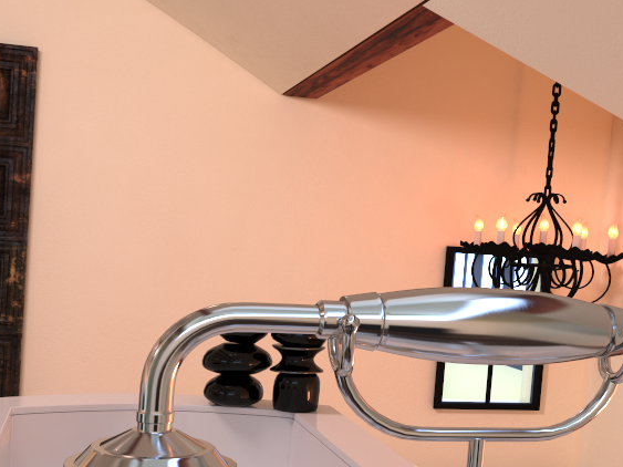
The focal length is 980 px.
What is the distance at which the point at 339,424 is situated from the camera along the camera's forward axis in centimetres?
202

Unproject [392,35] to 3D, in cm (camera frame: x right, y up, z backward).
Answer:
(20, 49, -248)

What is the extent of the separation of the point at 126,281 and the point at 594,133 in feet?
6.29

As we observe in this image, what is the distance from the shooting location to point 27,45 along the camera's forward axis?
342 cm

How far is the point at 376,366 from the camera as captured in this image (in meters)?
3.71

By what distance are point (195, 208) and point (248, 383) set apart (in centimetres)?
147

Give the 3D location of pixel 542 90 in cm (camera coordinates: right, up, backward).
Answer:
(91, 56, -385)

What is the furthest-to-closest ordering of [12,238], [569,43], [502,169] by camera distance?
[502,169] → [12,238] → [569,43]

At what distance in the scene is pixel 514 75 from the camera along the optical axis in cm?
383

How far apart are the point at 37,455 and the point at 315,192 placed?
5.96 feet

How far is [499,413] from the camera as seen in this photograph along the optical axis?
383 centimetres

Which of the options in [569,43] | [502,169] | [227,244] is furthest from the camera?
[502,169]

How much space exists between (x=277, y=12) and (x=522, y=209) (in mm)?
1483

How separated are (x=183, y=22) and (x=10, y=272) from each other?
1046mm

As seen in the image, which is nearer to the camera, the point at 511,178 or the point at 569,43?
the point at 569,43

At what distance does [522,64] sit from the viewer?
3.84 meters

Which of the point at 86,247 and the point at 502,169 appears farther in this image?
the point at 502,169

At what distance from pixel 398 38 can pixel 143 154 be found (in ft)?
4.29

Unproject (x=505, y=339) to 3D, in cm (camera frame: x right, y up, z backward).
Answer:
(8, -4, -38)

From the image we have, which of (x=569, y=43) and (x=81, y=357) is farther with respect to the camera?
(x=81, y=357)

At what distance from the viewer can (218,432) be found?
2.16 m

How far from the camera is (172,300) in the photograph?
352 centimetres

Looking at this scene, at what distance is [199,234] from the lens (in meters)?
3.54
